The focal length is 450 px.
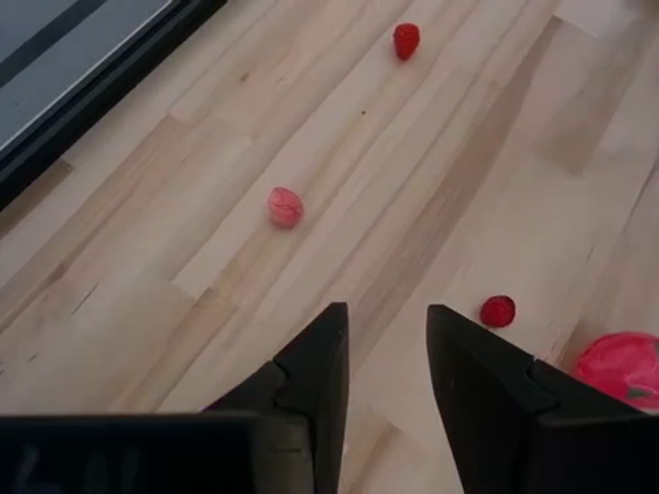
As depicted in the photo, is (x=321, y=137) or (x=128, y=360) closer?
(x=128, y=360)

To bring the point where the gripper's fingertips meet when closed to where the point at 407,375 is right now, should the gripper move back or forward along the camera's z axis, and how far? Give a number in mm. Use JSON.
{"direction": "forward", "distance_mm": 186}

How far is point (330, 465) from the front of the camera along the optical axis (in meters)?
0.077

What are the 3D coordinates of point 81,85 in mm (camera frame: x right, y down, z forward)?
(-189, -123, 345)

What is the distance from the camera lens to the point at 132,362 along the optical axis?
0.960 feet

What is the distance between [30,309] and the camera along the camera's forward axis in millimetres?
302

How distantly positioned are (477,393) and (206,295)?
260 millimetres

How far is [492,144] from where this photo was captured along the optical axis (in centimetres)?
35.9

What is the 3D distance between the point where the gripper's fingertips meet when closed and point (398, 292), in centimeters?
20.9

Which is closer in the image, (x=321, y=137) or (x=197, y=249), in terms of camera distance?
(x=197, y=249)

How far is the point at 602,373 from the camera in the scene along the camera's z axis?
0.876 ft

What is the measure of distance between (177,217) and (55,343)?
11.4cm

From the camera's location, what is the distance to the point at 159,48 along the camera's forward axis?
14.71 inches

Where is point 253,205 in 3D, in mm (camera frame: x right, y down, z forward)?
(-56, -31, 334)

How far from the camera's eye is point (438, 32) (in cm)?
39.9

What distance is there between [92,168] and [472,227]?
29.0cm

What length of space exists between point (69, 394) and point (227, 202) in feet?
0.532

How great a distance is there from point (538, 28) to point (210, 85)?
0.303 m

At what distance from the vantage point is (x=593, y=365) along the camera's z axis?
271mm

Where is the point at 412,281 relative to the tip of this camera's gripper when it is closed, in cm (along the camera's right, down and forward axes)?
(4.5, 0.5, 20.9)

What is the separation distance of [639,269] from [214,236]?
31.9 centimetres

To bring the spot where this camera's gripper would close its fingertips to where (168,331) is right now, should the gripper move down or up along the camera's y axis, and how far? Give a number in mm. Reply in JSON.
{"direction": "down", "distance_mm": 36}

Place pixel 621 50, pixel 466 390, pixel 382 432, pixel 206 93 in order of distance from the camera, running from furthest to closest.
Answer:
pixel 621 50 > pixel 206 93 > pixel 382 432 > pixel 466 390

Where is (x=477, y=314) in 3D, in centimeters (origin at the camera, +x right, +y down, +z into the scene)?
(10.5, 4.8, 31.1)

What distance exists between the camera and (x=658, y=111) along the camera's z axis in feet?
1.236

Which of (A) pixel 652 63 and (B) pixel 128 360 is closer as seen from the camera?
(B) pixel 128 360

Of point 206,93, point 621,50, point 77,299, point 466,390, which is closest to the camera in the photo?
point 466,390
